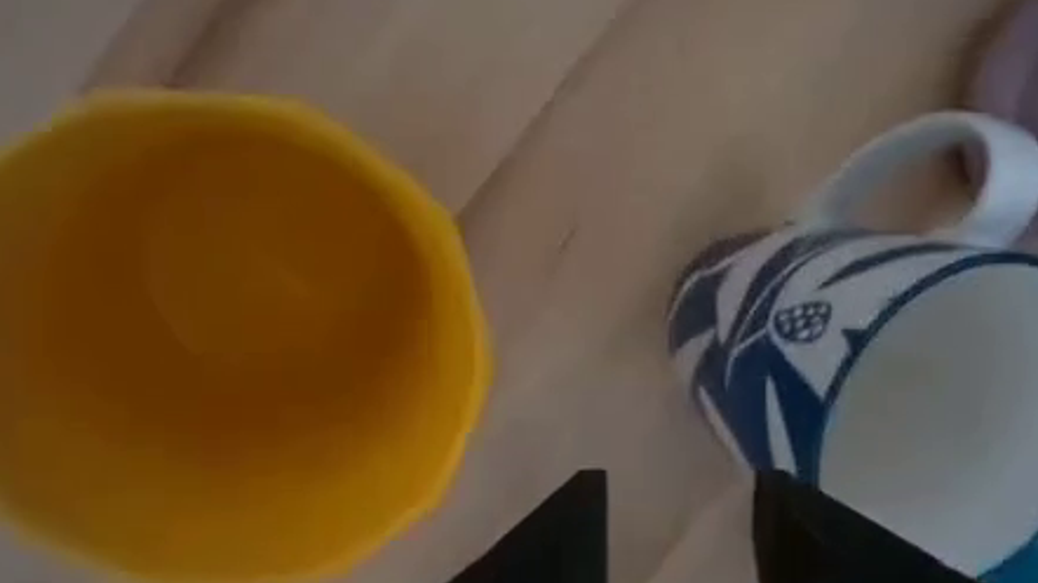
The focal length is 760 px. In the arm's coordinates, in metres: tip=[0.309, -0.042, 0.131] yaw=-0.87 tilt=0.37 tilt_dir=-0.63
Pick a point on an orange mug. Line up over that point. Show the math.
Orange mug: pixel (193, 330)
Spot straight below the gripper: (493, 324)
Error right in the image ≈ -0.084 m
Error up in the image ≈ 0.006 m
Image right, in the arm's axes = (cos(yaw), sin(yaw)) = (cos(-0.87), sin(-0.87)) = (0.645, -0.764)
Image up, in the arm's axes = (-sin(yaw), cos(yaw)) = (0.764, 0.645)
Move = error right × image right + error up × image up = -0.084 × (0.645, -0.764) + 0.006 × (0.764, 0.645) = (-0.050, 0.068) m
Target = tip + move = (0.309, -0.042) + (-0.050, 0.068) = (0.259, 0.026) m
Length of the move = √((-0.050)² + 0.068²) = 0.084 m
Already lined up (within 0.02 m)? 0.084 ≥ 0.02, so no
